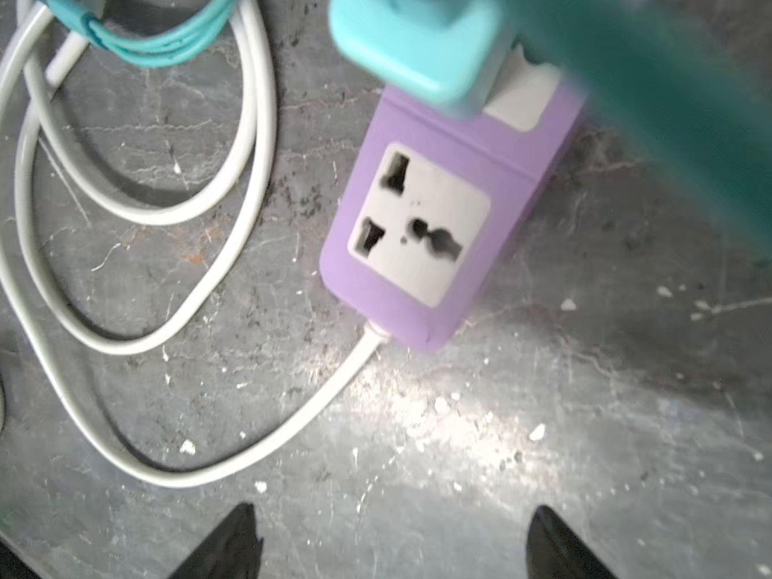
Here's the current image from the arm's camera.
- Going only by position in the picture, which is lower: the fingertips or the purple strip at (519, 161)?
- The fingertips are lower in the picture.
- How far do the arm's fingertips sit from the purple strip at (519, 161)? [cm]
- That's about 9.0 cm.
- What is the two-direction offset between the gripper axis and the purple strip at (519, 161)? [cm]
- Go 3.3 cm to the right and 7.4 cm up.
